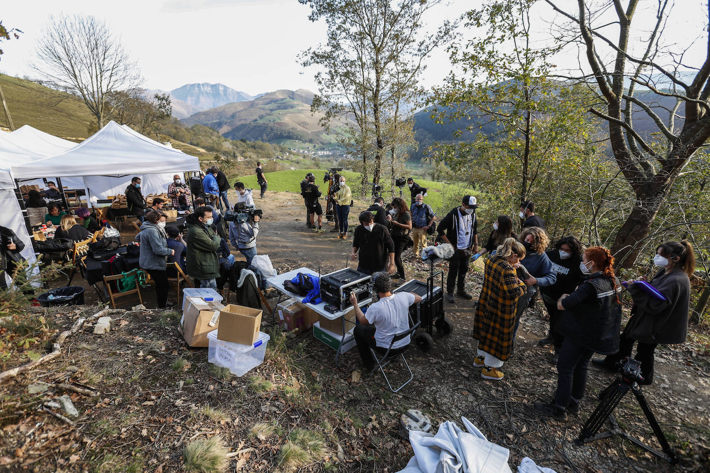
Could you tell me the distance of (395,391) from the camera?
3543mm

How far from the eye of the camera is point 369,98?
13055 millimetres

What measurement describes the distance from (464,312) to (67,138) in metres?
56.2

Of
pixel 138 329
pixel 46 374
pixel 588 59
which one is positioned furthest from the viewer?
pixel 588 59

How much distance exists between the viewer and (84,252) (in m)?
6.00

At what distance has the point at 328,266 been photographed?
284 inches

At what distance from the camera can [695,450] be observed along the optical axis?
2836mm

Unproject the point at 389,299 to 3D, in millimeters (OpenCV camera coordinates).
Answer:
(394, 714, 3383)

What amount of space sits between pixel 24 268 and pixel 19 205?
10.5 ft

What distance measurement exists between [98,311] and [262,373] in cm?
255

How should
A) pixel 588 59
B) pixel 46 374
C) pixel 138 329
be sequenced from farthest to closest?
pixel 588 59 > pixel 138 329 > pixel 46 374

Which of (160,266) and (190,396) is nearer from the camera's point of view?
(190,396)

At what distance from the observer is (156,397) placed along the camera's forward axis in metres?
2.82

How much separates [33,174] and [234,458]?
25.3ft

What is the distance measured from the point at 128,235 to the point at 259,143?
66.2 meters

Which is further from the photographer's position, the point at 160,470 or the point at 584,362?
the point at 584,362

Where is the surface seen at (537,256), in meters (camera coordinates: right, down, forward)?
(2.33, 0.26, 3.83)

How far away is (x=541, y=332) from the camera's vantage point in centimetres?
484

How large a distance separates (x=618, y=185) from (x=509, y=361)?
18.7ft

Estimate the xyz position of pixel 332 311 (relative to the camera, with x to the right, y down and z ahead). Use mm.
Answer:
(-289, 965, 3850)

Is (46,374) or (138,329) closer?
(46,374)

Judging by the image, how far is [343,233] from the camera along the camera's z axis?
926cm

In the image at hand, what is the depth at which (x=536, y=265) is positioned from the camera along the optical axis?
3816 mm
